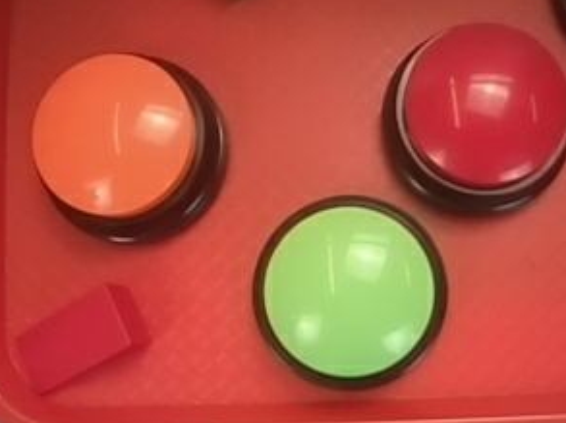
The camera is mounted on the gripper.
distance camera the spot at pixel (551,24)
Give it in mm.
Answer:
296 mm
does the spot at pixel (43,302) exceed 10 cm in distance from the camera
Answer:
yes
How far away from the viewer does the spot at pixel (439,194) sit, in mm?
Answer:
275 mm
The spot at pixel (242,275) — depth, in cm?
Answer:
29.5 cm
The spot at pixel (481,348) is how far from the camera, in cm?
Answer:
26.9 cm
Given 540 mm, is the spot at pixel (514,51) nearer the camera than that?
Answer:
yes
